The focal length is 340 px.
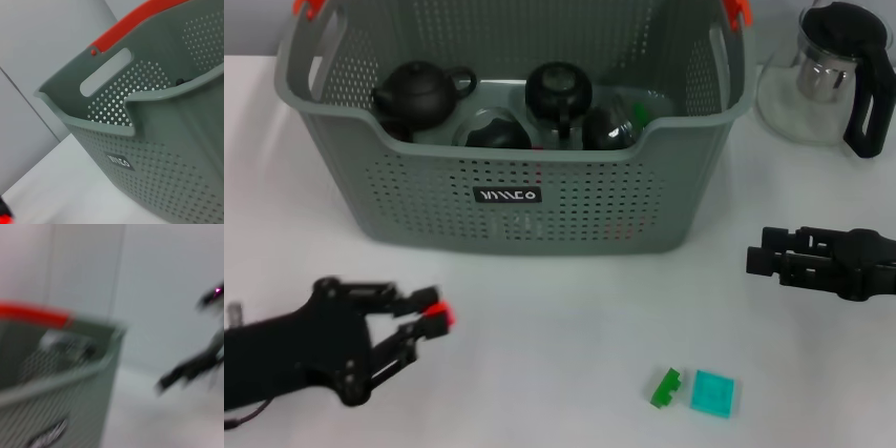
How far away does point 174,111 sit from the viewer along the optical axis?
22.7cm

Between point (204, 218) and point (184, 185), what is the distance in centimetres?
4.3

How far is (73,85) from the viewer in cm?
53.2

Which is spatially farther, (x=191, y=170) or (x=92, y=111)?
(x=92, y=111)

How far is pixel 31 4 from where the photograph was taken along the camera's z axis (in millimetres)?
843

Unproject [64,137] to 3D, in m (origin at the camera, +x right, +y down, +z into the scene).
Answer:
(-0.125, 0.067, 0.913)

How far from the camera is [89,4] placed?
914mm

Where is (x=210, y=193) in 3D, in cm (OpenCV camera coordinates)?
(7.7, 6.4, 27.6)

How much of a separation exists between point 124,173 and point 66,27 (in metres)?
0.582

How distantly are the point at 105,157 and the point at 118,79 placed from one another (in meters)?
0.184

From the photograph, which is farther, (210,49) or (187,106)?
(210,49)

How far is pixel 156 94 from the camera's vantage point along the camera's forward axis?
0.223 meters

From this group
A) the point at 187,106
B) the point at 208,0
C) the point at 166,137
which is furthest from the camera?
the point at 208,0

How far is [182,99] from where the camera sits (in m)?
0.215

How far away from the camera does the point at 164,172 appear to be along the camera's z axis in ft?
1.016

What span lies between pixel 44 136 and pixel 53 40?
24.7 centimetres

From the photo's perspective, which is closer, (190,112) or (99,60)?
(190,112)

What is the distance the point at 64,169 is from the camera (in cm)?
72.0

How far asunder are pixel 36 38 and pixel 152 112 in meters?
0.676

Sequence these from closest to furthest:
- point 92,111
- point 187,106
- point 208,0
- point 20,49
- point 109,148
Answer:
1. point 187,106
2. point 109,148
3. point 208,0
4. point 92,111
5. point 20,49

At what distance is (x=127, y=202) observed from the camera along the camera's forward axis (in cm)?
49.8

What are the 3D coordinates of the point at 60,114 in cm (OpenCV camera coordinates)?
(-6.4, 0.4, 43.5)

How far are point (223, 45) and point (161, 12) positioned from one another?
4.45 inches
